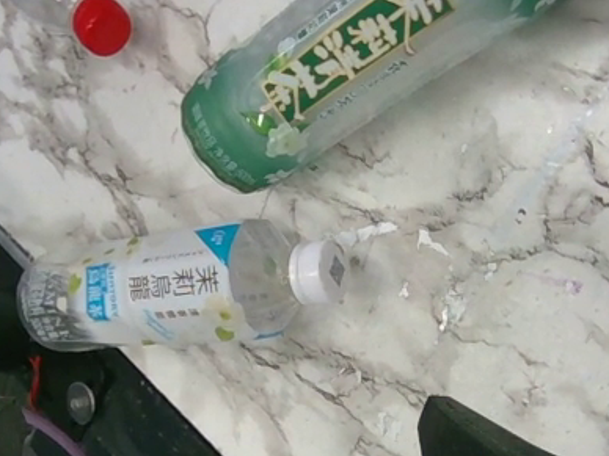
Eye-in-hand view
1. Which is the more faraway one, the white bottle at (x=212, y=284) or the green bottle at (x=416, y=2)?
white bottle
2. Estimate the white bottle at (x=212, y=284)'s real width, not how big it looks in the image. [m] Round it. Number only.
0.06
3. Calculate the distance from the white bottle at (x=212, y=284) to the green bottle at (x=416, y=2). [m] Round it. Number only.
0.15
